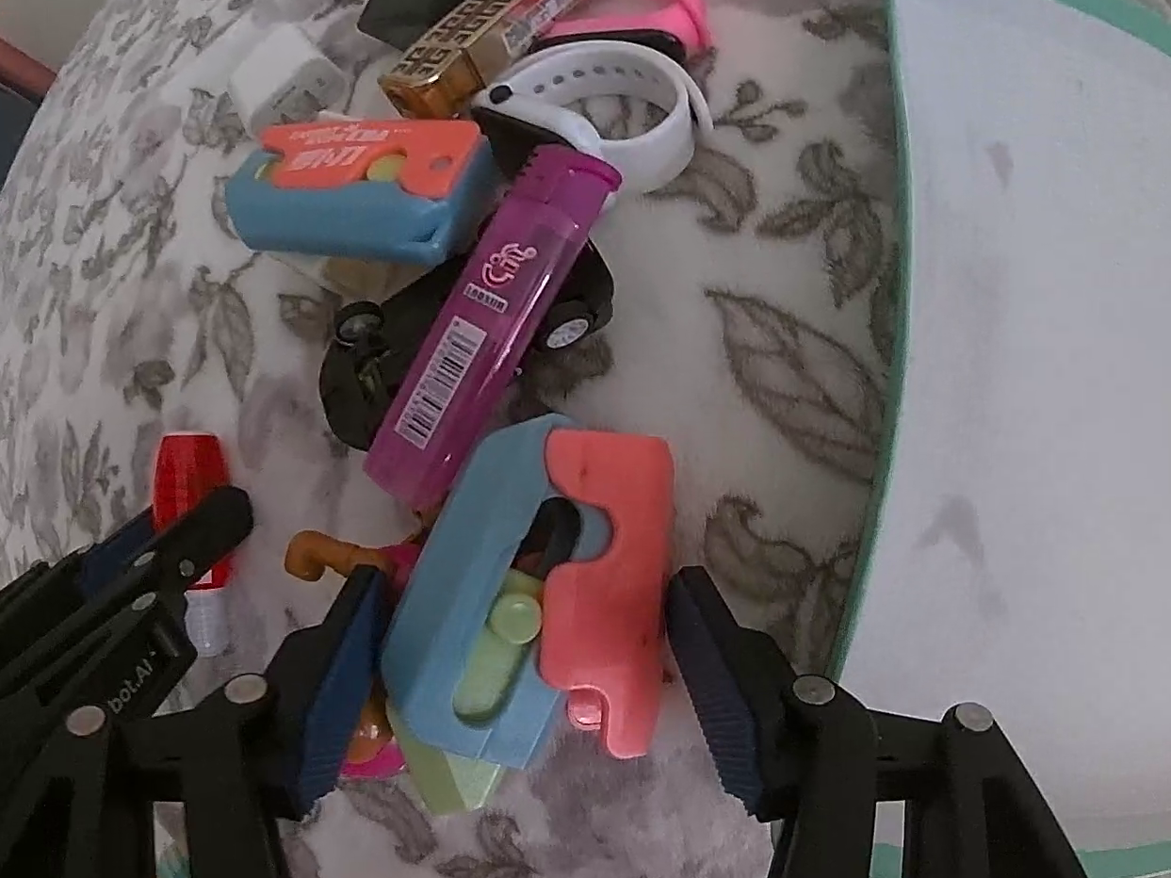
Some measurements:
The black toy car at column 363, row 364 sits 5 in from the camera.
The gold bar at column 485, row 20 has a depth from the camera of 5 in.
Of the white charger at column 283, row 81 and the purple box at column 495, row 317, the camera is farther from the white charger.
